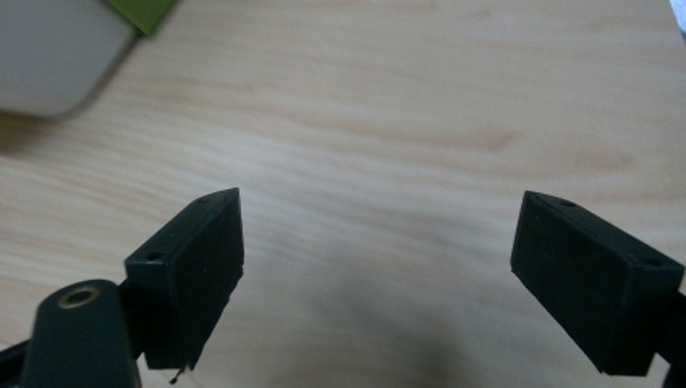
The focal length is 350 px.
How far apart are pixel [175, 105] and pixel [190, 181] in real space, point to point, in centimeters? Just about 5 cm.
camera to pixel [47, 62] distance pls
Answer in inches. Approximately 6 in.
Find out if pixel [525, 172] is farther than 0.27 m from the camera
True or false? False.
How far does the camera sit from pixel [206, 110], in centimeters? Pixel [206, 110] sits about 18 cm away.
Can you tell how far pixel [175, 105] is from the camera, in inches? I'd estimate 7 in.
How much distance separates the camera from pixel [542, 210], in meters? Approximately 0.09 m.
